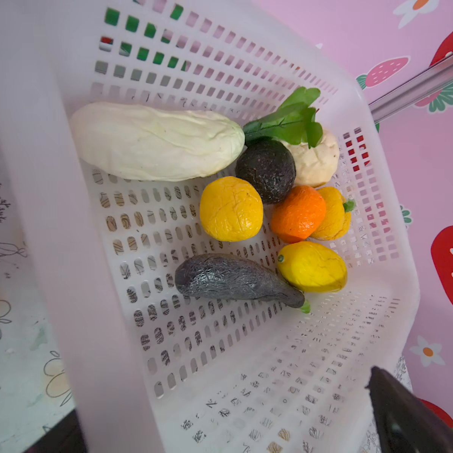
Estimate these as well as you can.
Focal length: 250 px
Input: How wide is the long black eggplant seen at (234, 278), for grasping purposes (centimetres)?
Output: Roughly 3.1 cm
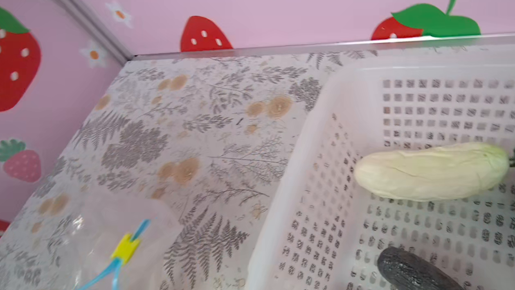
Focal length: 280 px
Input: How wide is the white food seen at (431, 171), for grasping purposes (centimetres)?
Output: Roughly 4.6 cm
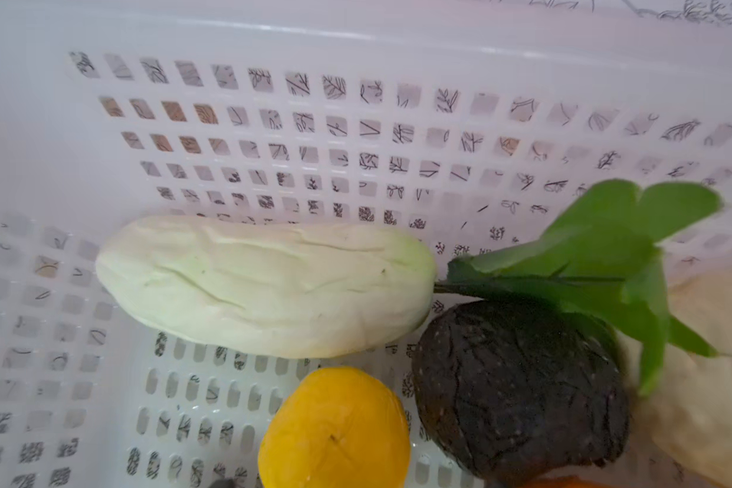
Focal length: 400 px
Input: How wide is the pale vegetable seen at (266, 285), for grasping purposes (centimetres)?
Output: Roughly 4.7 cm
